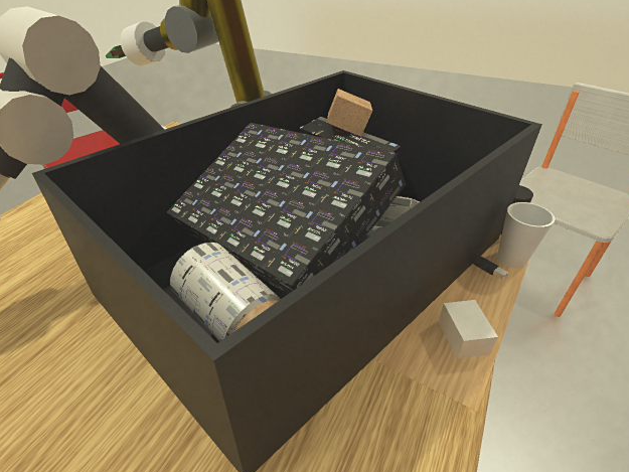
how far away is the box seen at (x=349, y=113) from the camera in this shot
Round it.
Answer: Close to 28 inches.
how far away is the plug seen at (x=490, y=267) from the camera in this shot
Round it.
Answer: Somewhere near 27 inches.
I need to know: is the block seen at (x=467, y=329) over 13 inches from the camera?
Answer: Yes.
